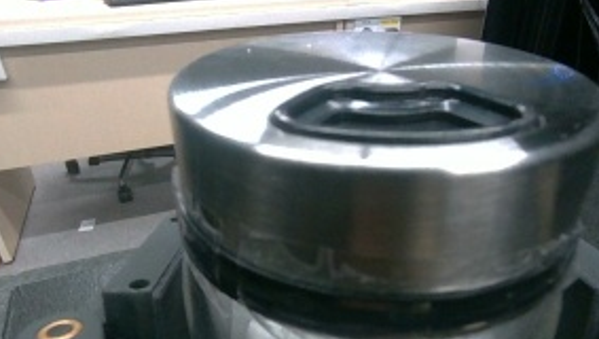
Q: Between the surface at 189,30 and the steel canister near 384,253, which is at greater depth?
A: The surface at 189,30 is the farther one.
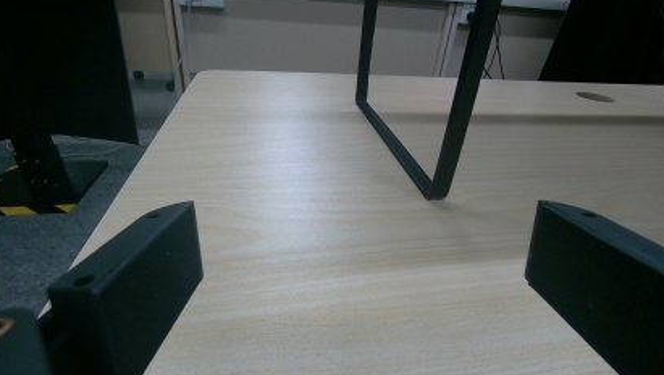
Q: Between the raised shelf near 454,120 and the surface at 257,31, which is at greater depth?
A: The surface at 257,31 is the farther one.
